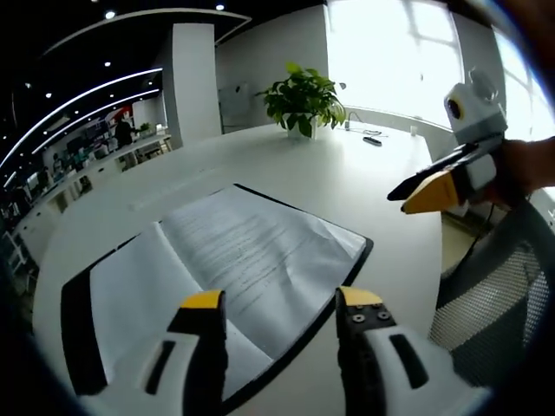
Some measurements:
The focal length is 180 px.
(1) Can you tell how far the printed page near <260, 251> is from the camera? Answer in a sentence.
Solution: The camera sees the printed page near <260, 251> at a depth of 22.1 centimetres.
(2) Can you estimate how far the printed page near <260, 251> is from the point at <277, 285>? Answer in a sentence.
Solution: As the crow flies, the point at <277, 285> to the printed page near <260, 251> is 5.5 centimetres.
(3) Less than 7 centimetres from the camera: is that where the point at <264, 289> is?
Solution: no
